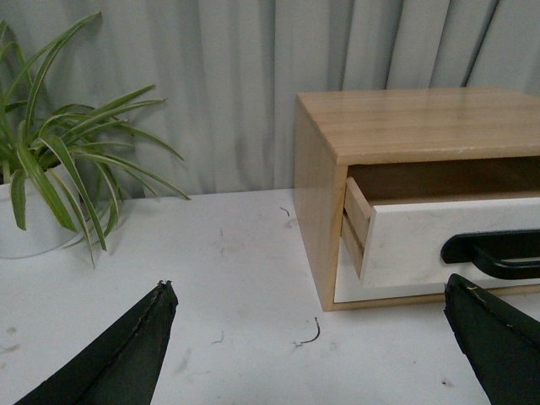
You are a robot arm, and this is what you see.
quick q: the spot at pixel [84, 246] under 20 centimeters from the cam? no
How far is the spot at pixel [226, 101] located from the spot at pixel [218, 360]? Answer in centimetres. Round it. 41 centimeters
What depth does the camera see the spot at pixel [378, 208] at? Answer in centimetres. Round it. 25 centimeters
Report the depth value at the spot at pixel [226, 101]. Answer in centimetres. Round it. 57 centimeters
Please compare the spot at pixel [218, 360] and the spot at pixel [100, 18] and say which is nearer to the camera. the spot at pixel [218, 360]
Calculate the distance from the spot at pixel [378, 208] to the spot at pixel [37, 143]. Answer in centimetres. Round it. 47 centimeters
how far away is the spot at pixel [37, 143] from the camera in this shot
Answer in centimetres. Round it. 47 centimeters
What distance is there between the spot at pixel [274, 267] and the spot at pixel [84, 246]? Answer in centimetres. Round it. 30 centimeters
